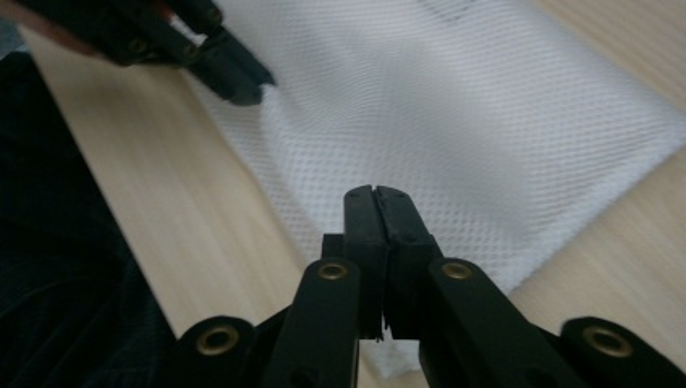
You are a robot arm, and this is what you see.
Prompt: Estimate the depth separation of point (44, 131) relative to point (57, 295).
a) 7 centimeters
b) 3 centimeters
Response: b)

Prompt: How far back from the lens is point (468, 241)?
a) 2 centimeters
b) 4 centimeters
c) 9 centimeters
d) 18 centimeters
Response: d)

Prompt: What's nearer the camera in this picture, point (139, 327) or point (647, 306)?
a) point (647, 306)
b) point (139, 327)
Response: a)

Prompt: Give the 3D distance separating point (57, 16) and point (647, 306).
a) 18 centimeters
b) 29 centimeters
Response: b)

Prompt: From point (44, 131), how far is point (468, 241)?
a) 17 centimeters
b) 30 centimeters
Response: b)

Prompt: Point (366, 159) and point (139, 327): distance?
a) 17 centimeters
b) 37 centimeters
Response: a)

